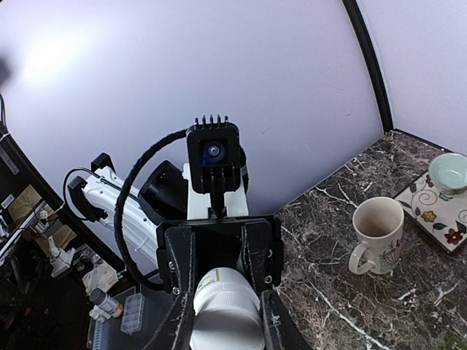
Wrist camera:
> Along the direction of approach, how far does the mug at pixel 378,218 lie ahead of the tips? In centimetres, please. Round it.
26 cm
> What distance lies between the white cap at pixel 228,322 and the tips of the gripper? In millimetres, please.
17 mm
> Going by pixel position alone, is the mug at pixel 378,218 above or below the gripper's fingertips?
above
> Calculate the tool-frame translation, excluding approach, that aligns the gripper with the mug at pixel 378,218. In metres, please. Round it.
right: 0.28 m, down: 0.15 m
